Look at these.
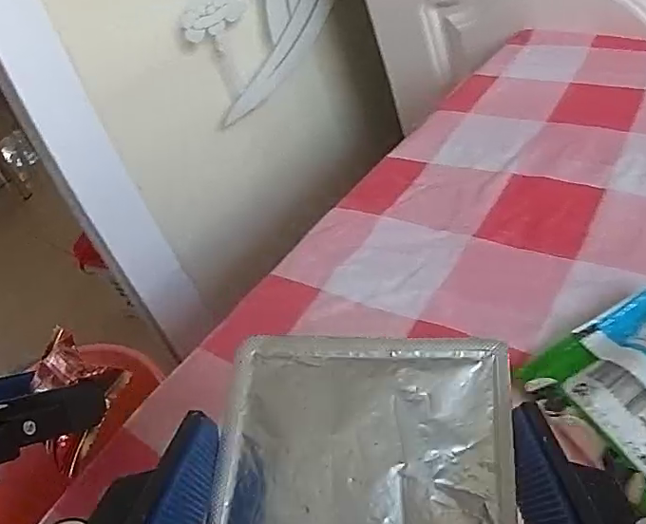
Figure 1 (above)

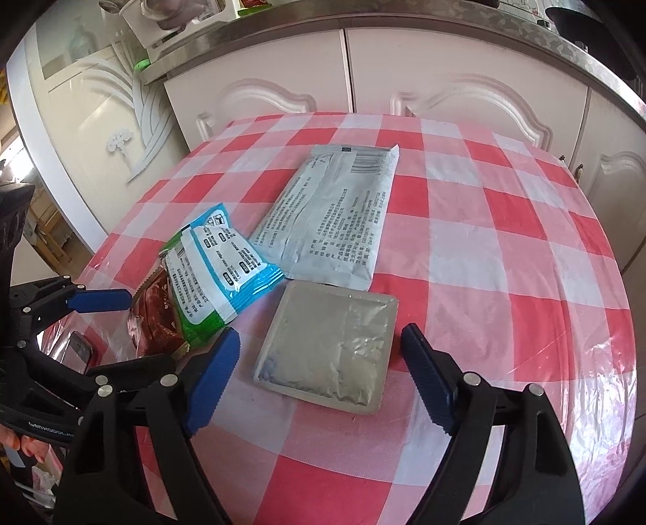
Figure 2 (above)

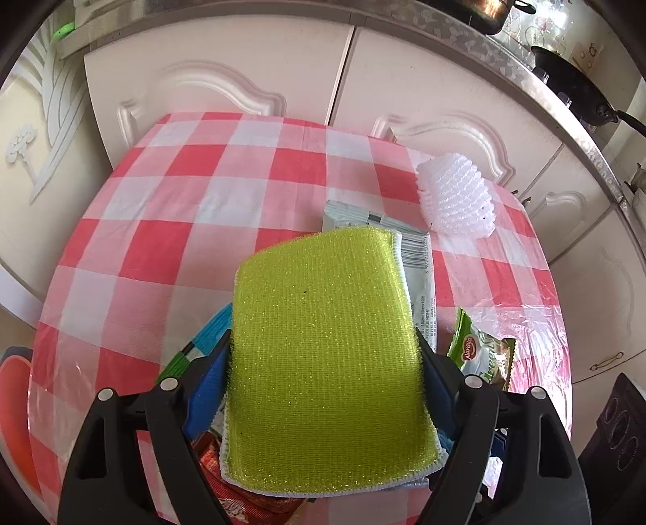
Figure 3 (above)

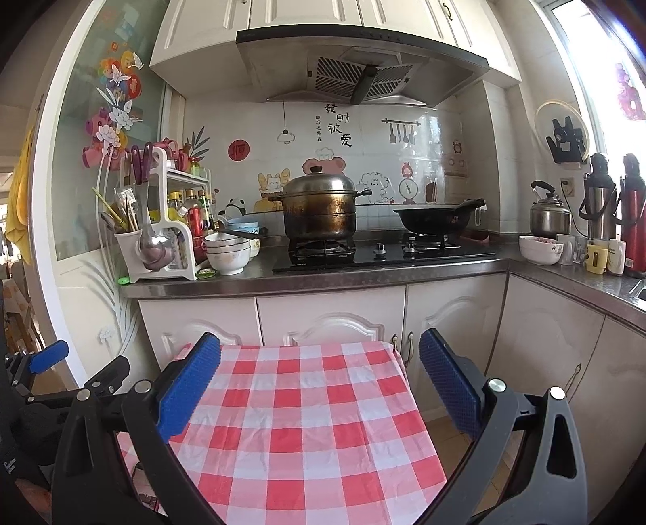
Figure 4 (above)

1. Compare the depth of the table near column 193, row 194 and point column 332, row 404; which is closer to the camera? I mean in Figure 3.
point column 332, row 404
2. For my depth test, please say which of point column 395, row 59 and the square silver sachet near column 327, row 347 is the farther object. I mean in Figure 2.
point column 395, row 59
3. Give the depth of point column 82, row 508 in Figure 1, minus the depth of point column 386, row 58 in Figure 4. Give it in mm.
-365
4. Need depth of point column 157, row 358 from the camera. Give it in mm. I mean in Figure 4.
665
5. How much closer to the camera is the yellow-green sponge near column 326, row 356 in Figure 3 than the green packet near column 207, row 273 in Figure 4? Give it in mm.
533
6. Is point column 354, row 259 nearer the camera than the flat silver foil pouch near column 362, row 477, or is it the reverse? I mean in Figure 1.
flat silver foil pouch near column 362, row 477
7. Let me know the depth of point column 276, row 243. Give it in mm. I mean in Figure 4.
1123
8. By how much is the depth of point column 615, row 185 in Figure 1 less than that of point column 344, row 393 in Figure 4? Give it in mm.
183
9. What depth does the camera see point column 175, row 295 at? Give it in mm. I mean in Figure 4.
603
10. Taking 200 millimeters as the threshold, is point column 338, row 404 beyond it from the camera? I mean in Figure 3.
no
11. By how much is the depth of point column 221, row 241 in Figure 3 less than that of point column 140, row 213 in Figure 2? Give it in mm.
80
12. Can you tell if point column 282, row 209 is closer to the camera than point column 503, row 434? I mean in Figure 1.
no
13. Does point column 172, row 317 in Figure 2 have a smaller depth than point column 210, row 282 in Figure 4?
yes
